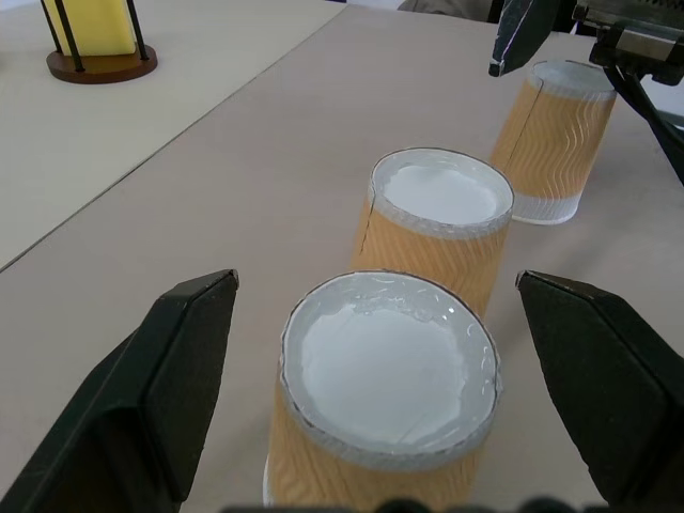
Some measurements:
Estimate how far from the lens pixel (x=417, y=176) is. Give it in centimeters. 16.3 cm
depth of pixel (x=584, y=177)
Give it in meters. 0.260 m
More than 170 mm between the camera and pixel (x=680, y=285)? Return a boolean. true
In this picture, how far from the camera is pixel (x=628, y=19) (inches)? 6.6 in
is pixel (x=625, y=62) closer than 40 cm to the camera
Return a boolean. true
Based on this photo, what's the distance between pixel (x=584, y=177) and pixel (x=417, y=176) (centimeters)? 15.7 cm
